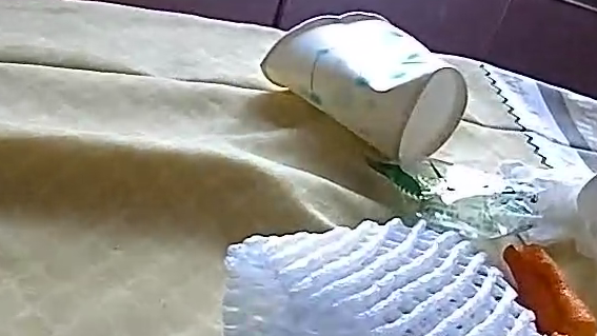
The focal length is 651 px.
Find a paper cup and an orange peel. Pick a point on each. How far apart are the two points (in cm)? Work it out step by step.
Paper cup: pixel (372, 85), depth ≈ 28.0 cm
Orange peel: pixel (551, 301), depth ≈ 23.5 cm
Difference in the image plane ≈ 11.3 cm
Depth difference = 28.0 - 23.5 = 4.5 cm
Distance = √(difference in the image plane² + depth difference²) = √(11.3² + 4.5²) = 12.2 cm
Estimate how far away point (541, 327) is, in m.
0.234
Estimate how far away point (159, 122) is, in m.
0.272
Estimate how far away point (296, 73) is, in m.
0.299
